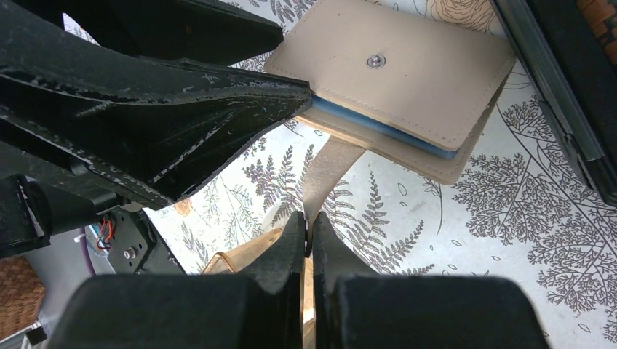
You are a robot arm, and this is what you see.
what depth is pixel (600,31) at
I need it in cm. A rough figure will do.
10 centimetres
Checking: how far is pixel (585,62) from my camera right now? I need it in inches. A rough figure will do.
4 inches
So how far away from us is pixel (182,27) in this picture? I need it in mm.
136 millimetres
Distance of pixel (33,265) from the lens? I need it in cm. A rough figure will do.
56 centimetres
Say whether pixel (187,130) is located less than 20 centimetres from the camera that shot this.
yes
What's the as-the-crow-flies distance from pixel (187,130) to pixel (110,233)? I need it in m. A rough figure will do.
0.33 metres
